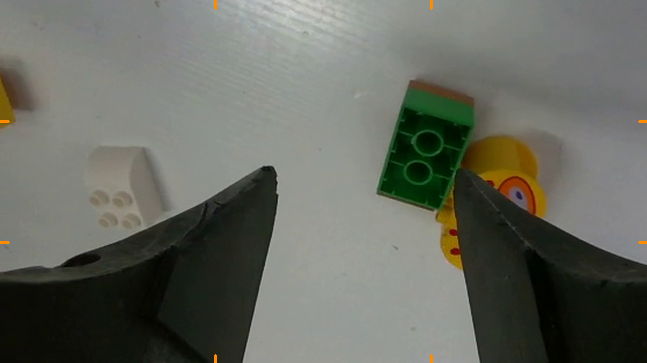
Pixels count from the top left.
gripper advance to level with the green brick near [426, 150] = 4 cm
